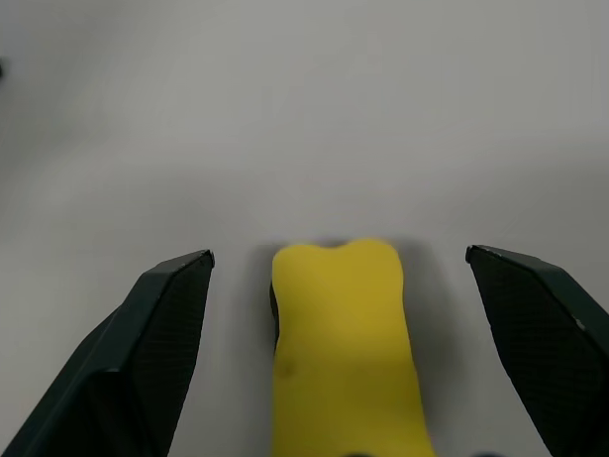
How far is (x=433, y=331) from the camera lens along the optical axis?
112mm

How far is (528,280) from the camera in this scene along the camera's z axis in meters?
0.077

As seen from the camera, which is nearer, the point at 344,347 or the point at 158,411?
the point at 158,411

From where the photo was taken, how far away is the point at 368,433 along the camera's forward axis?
0.086 meters

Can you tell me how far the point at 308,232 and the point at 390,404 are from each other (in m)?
0.058

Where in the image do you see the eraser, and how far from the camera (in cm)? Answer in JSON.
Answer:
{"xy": [349, 349], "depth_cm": 9.5}

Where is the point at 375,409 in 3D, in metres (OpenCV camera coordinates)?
(0.016, 0.041, 0.089)

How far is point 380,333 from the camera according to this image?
0.098 meters

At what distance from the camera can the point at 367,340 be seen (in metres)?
0.097

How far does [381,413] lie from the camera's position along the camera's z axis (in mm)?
88

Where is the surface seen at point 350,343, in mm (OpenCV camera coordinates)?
(11, 28, 96)

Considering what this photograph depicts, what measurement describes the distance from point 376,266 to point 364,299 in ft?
0.036

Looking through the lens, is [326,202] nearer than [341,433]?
No

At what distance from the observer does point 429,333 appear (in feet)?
0.368

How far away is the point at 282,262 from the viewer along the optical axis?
109mm

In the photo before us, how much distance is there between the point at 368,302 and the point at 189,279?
4.6 cm

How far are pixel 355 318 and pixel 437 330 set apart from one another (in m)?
0.028
